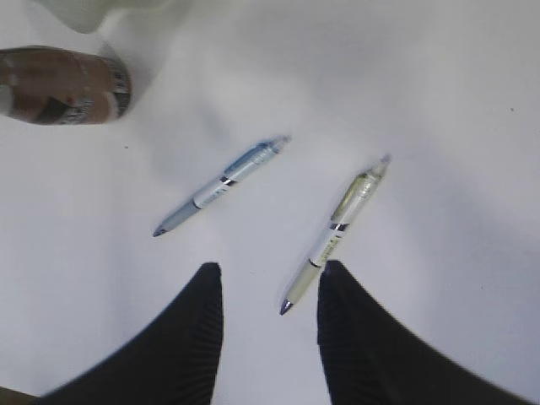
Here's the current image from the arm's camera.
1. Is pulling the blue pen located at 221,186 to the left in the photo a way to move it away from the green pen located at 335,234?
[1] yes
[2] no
1
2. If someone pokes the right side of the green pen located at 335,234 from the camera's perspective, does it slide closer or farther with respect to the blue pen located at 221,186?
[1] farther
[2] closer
2
